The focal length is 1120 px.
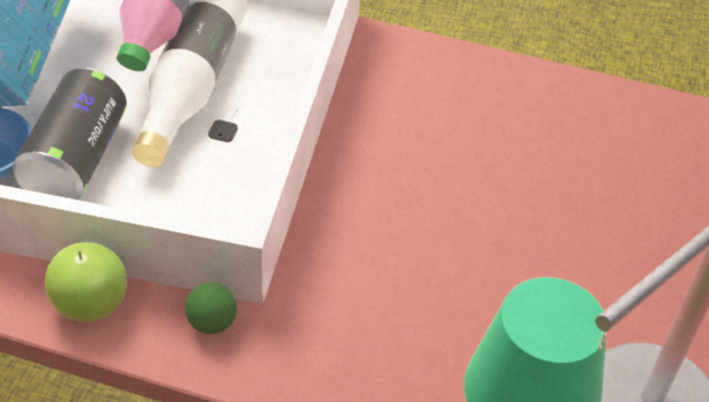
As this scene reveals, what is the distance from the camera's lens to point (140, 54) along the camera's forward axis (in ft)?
3.426

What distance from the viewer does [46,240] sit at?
948mm

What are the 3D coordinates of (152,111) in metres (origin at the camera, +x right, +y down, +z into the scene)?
(-0.187, -0.084, 1.034)

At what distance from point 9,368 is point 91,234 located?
0.920m

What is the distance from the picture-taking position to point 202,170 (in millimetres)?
1045

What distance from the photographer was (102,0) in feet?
3.955

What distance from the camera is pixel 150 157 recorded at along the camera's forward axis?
1014 millimetres

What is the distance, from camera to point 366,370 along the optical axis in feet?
2.986

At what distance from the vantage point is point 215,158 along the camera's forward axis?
1.057 metres

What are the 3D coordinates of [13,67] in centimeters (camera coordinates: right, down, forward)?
(-31.0, -12.2, 100.8)

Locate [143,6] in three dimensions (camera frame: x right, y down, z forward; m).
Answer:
(-0.199, -0.184, 1.046)

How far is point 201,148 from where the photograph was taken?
1.064m

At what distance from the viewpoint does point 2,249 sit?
0.972 metres
